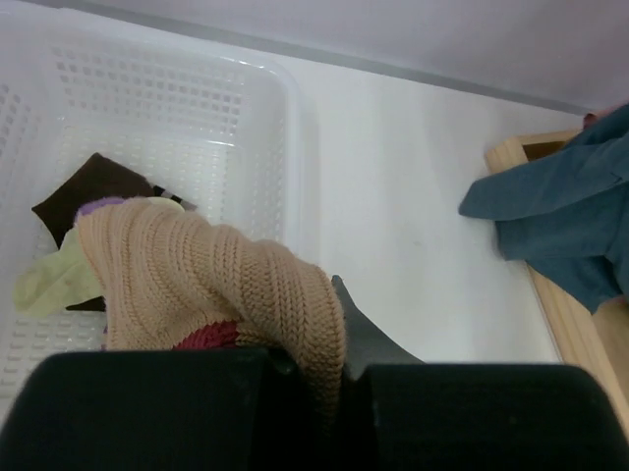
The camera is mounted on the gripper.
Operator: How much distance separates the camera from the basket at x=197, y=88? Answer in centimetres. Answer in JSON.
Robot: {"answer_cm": 37.0}
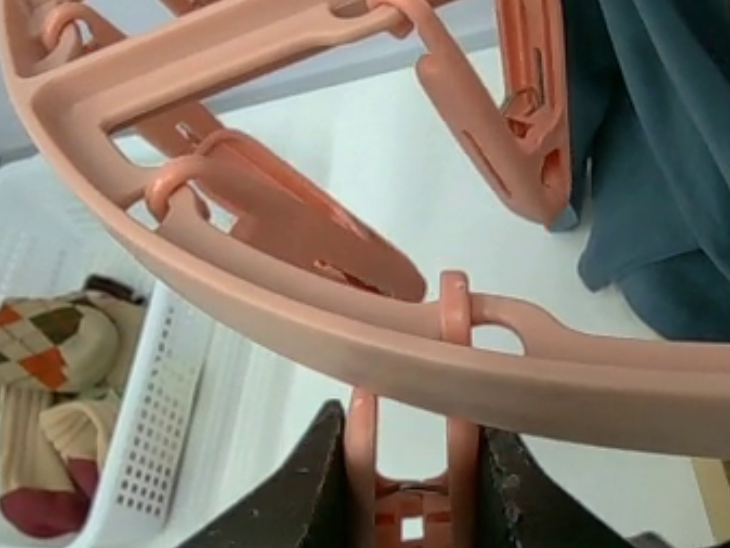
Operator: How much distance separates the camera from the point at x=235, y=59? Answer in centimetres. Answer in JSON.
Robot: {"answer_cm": 14.2}
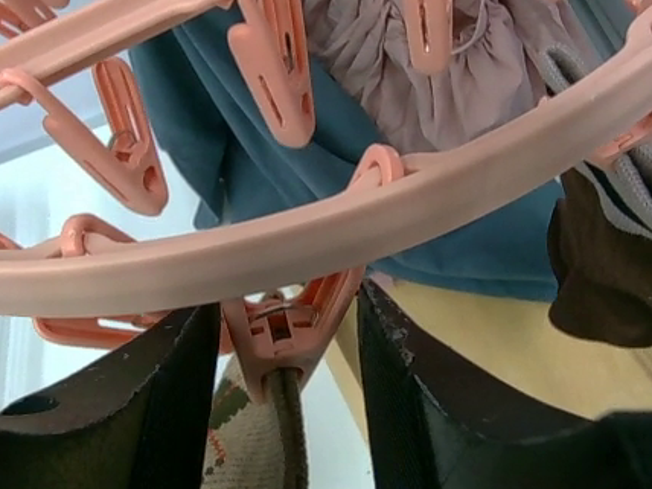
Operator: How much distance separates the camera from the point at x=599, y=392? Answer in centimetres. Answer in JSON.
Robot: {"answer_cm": 49.1}
